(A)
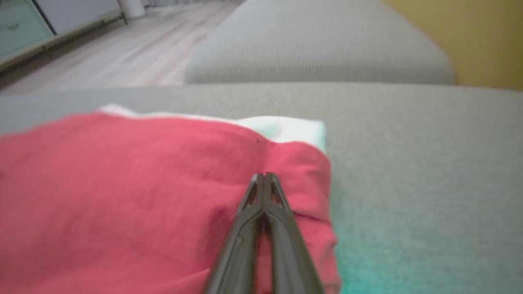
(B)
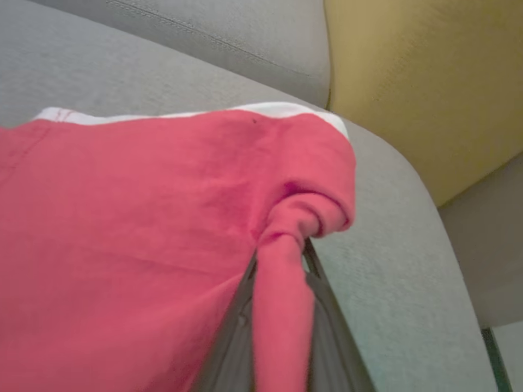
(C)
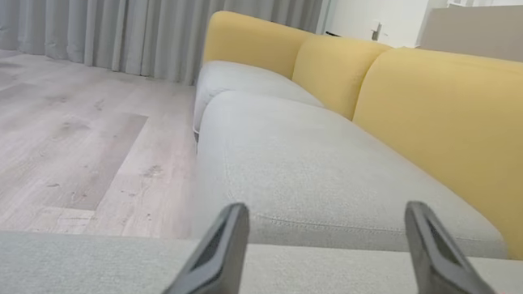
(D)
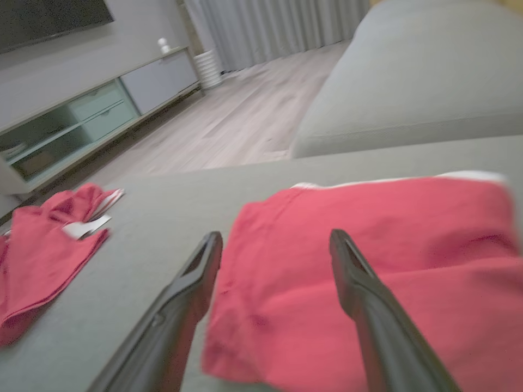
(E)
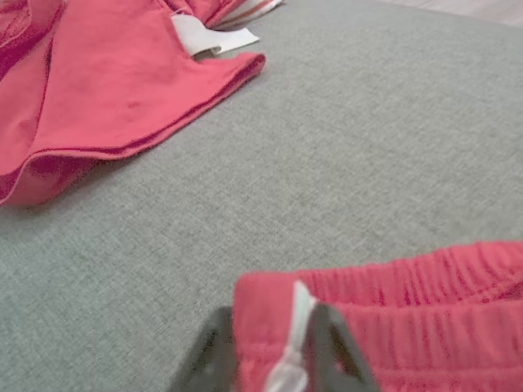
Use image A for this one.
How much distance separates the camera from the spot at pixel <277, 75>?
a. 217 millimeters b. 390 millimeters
b
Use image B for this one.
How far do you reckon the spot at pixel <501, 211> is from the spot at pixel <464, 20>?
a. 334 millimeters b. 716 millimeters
a
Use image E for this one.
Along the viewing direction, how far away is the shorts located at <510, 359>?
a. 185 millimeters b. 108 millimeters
b
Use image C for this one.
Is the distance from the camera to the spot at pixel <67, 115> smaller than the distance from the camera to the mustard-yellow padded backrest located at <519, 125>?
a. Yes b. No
b
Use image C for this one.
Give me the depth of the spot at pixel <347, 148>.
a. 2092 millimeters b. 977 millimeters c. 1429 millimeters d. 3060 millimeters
b
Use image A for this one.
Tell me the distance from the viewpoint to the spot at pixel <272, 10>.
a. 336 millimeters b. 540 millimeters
b
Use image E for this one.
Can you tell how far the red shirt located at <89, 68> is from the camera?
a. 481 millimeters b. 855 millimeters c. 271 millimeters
c
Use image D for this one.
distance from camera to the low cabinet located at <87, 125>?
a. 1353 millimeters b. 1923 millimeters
b
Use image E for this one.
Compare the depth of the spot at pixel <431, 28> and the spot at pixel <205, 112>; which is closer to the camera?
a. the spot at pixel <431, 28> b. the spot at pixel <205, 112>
b
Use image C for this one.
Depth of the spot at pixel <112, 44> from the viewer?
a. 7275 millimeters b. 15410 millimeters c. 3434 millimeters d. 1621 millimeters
c
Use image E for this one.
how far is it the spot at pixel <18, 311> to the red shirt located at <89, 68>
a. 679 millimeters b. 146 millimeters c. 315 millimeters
b
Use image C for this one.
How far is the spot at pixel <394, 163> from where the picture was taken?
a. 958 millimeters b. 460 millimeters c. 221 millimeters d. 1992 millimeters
a
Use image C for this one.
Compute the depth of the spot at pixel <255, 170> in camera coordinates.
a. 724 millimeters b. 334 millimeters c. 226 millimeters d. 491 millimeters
a
